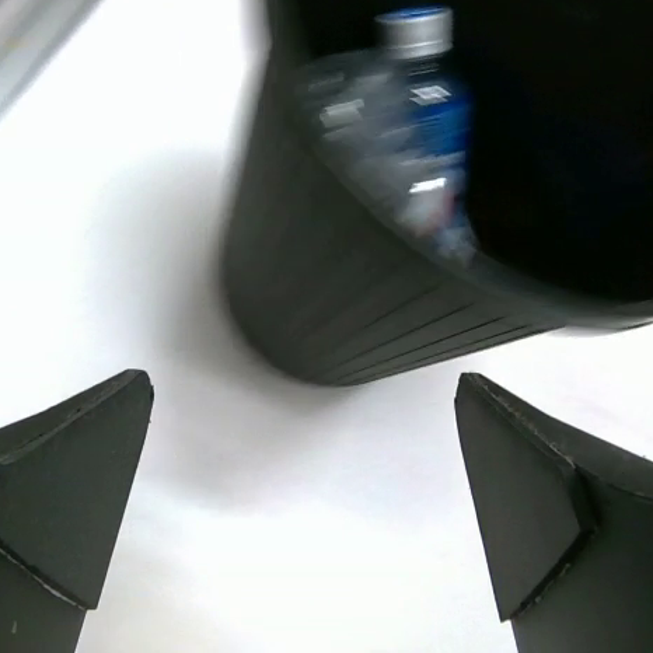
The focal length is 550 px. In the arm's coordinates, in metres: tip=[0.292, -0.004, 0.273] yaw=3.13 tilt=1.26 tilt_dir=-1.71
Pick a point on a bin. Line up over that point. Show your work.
Bin: pixel (600, 86)
Spot straight below the gripper: (178, 468)
Gap right in the picture ~ 0.190 m
Gap up in the picture ~ 0.200 m
Picture right, in the arm's axes = (cos(yaw), sin(yaw)) = (cos(3.13), sin(3.13)) = (-1.000, 0.012)
Picture up, in the arm's axes = (-sin(yaw), cos(yaw)) = (-0.012, -1.000)
Move = gap right * picture right + gap up * picture up = 0.190 * (-1.000, 0.012) + 0.200 * (-0.012, -1.000) = (-0.192, -0.198) m
New position = tip + move = (0.292, -0.004) + (-0.192, -0.198) = (0.100, -0.202) m
Distance to move = sqrt((-0.192)**2 + (-0.198)**2) = 0.276 m
Already lined up (within 0.02 m)? 0.276 >= 0.02, so no
